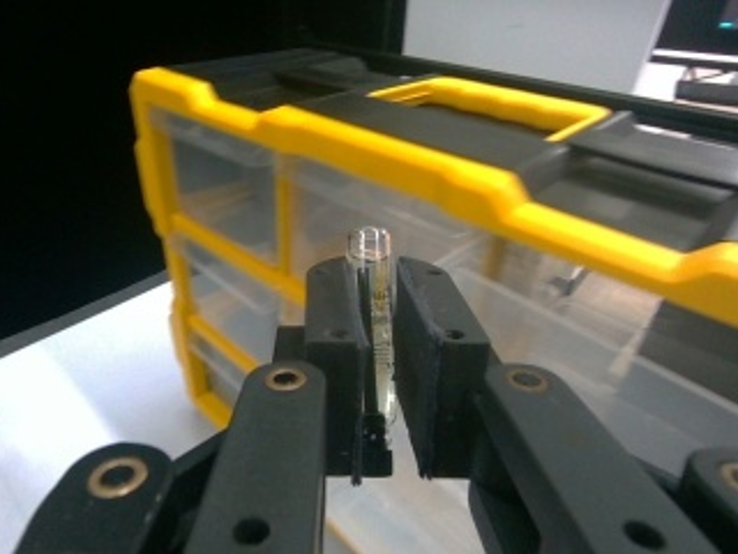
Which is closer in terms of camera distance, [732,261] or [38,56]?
[732,261]

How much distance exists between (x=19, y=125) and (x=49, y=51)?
6.28 inches

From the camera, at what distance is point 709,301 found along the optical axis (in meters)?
0.147

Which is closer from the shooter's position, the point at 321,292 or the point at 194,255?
the point at 321,292

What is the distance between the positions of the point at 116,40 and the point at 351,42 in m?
0.636

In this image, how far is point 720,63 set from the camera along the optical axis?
46.06 inches

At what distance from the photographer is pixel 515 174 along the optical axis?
190mm

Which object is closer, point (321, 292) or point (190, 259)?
point (321, 292)

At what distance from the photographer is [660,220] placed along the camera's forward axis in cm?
18.7

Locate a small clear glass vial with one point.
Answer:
(372, 312)

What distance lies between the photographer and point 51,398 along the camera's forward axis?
470mm

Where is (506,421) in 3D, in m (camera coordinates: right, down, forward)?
(0.017, 0.018, 0.065)

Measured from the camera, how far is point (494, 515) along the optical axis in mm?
69

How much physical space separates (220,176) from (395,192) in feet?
0.480

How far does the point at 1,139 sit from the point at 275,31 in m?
0.729

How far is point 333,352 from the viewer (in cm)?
7.6

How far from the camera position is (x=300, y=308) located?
291 mm

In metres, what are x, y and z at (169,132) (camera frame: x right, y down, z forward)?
(-0.124, -0.089, 0.301)
